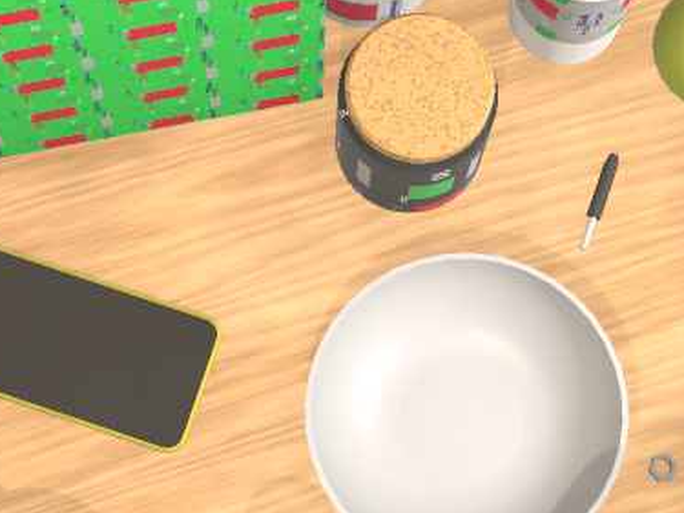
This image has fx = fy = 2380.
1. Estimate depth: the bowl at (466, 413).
122cm
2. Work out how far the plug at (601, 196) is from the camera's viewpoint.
124cm
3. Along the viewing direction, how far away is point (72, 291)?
122cm
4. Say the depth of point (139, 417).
121cm
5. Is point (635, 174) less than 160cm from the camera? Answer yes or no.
Yes
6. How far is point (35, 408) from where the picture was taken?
121cm
